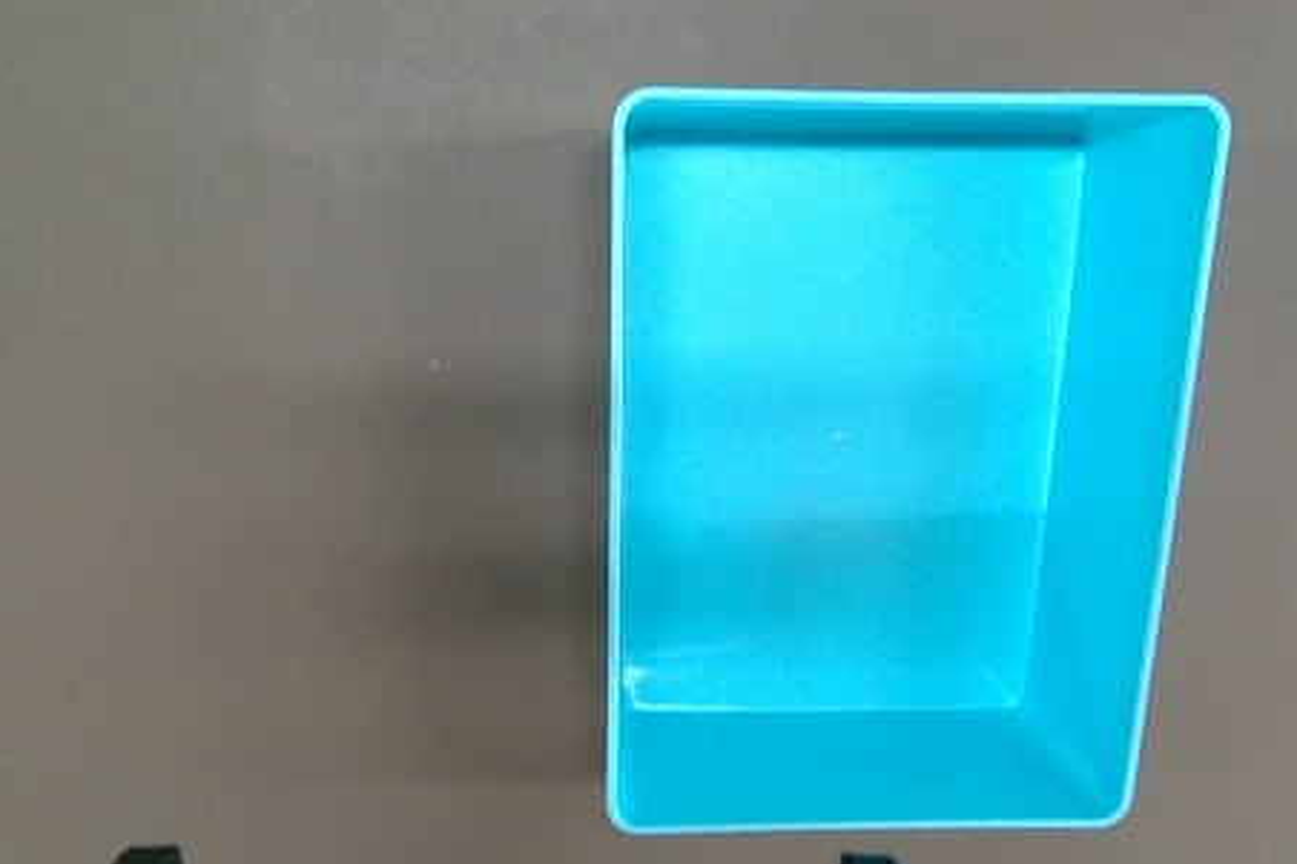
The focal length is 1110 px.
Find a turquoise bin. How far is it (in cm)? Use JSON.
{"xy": [911, 308], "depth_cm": 54.4}
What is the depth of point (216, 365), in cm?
54.3
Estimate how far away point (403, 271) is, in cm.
53.3
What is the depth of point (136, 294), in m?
0.533
